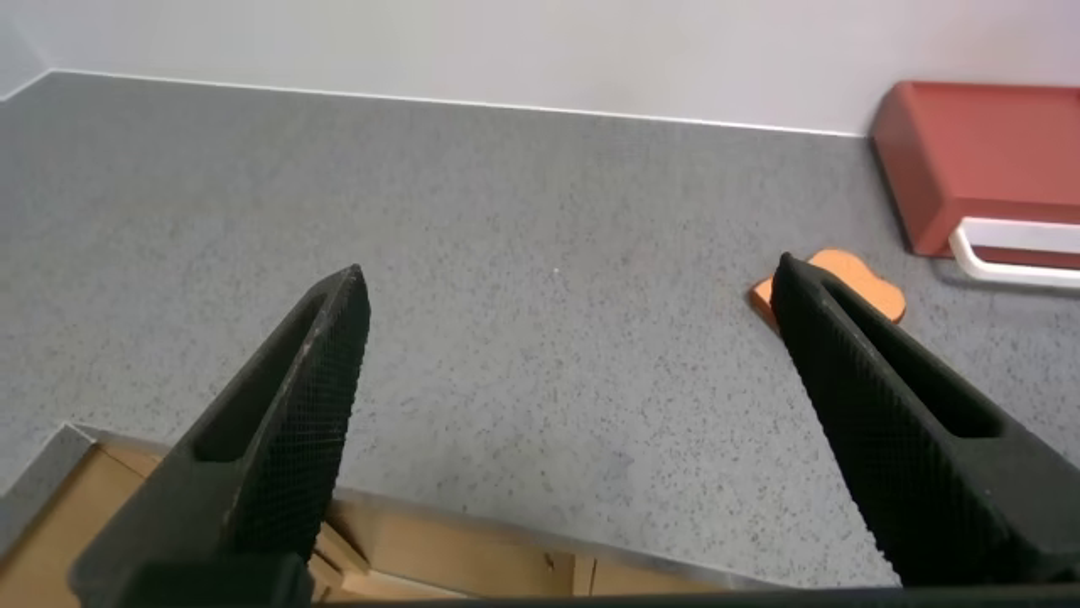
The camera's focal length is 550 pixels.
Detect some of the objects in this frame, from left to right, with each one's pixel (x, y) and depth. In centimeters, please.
orange wooden block: [885, 296]; 49.0 cm
red box: [949, 152]; 53.9 cm

